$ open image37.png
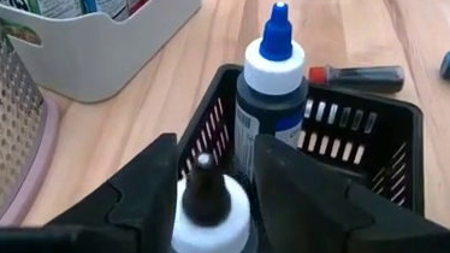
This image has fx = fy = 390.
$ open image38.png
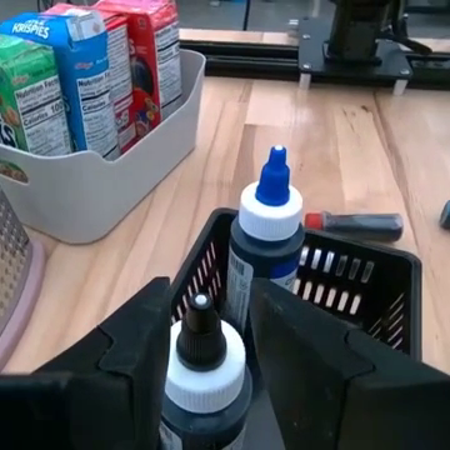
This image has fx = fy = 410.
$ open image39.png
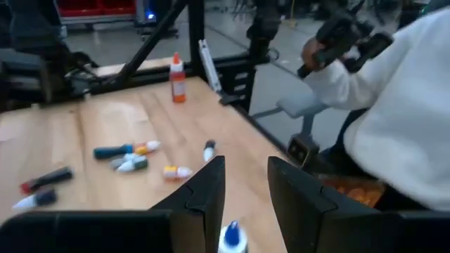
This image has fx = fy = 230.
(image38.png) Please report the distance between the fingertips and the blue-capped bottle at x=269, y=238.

7.5 centimetres

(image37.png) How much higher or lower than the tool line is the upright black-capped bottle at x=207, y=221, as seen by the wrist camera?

2.6 centimetres down

